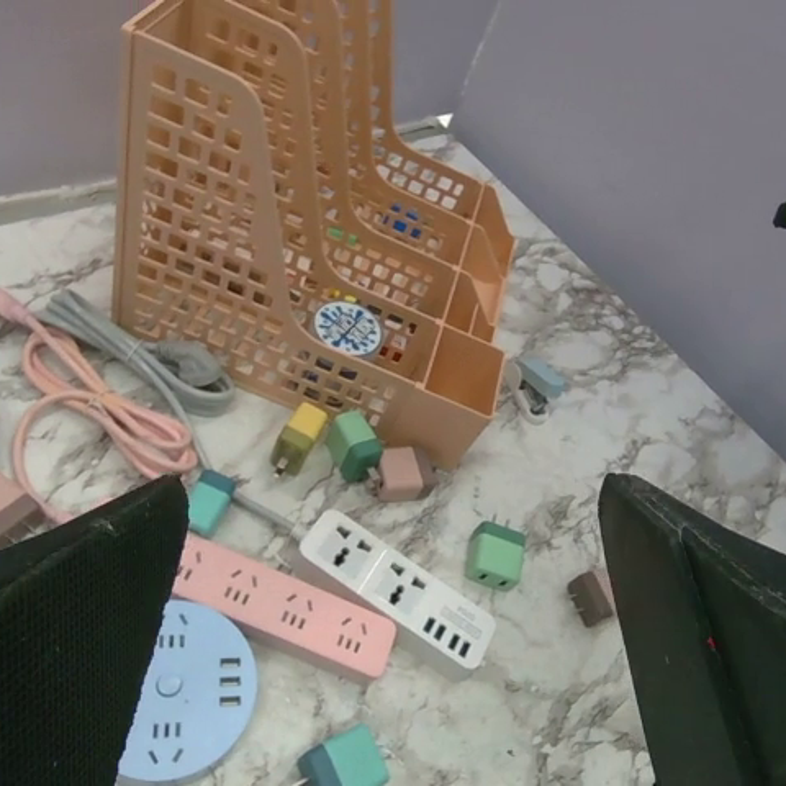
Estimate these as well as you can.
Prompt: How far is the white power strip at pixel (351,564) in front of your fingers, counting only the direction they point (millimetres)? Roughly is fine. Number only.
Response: 164

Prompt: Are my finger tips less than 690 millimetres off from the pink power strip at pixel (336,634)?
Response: yes

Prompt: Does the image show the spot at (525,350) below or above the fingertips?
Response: above

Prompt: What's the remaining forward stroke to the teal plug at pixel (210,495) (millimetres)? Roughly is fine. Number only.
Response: 193

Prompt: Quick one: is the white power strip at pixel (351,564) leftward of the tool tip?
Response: yes

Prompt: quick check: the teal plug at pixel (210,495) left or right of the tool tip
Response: left

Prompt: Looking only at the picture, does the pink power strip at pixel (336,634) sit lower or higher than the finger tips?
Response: lower

